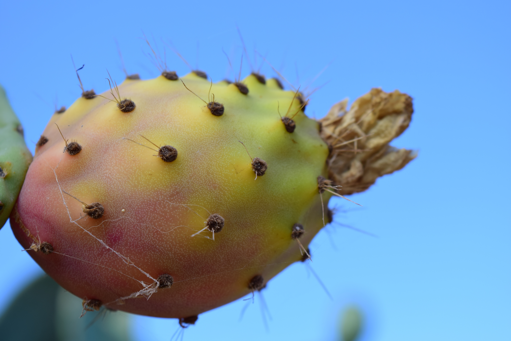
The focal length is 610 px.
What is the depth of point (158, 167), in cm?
12.7
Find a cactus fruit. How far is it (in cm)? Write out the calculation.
Pixel: (188, 190)
Opposite edges: (17, 236), (403, 129)
Apparent size = √((403 - 17)² + (236 - 129)²) = 401 px
Actual size ≈ 8.8 cm
Depth = focal length × actual size / apparent size = 610 × 8.8 / 401 = 13.4 cm
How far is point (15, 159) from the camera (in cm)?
14.1
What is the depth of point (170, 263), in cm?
13.0
